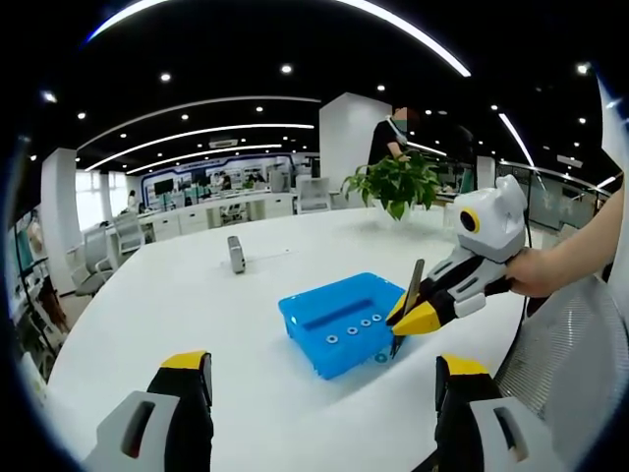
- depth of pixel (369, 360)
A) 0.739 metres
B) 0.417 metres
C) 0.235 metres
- C) 0.235 metres
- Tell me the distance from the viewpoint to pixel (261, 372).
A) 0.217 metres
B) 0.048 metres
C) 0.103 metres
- A) 0.217 metres
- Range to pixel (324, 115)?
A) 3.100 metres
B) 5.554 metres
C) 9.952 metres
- A) 3.100 metres
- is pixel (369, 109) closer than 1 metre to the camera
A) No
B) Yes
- A) No
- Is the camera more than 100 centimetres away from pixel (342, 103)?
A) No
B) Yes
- B) Yes
